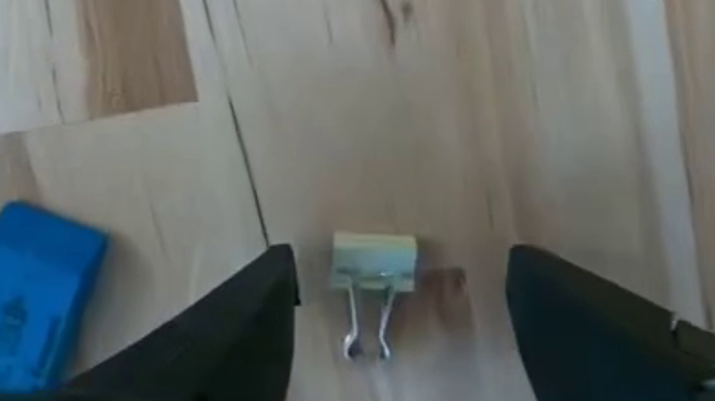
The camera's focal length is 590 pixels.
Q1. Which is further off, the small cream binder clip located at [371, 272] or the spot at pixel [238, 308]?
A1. The small cream binder clip located at [371, 272] is the farther one.

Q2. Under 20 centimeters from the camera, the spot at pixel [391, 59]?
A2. yes

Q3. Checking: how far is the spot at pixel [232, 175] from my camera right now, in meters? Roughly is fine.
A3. I'd say 0.11 meters.

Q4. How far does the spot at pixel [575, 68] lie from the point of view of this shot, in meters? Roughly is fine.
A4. Roughly 0.11 meters from the viewpoint.

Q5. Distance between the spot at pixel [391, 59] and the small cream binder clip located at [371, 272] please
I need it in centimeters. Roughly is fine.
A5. I get 4 centimeters.

